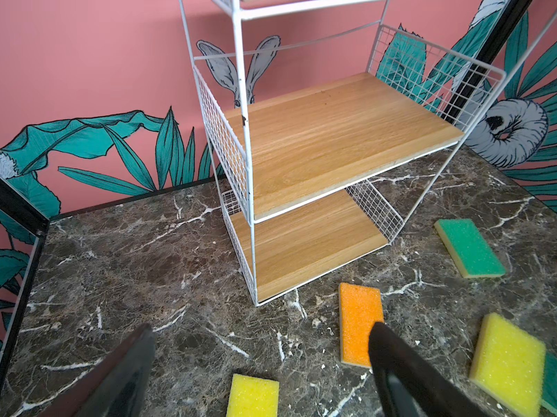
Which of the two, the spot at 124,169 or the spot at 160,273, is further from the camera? spot at 124,169
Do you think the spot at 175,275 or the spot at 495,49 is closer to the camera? spot at 175,275
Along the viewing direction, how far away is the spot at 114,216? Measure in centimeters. 52.2
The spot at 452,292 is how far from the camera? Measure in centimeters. 46.5
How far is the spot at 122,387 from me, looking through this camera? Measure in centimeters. 7.2
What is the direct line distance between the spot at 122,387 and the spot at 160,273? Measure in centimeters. 42.8
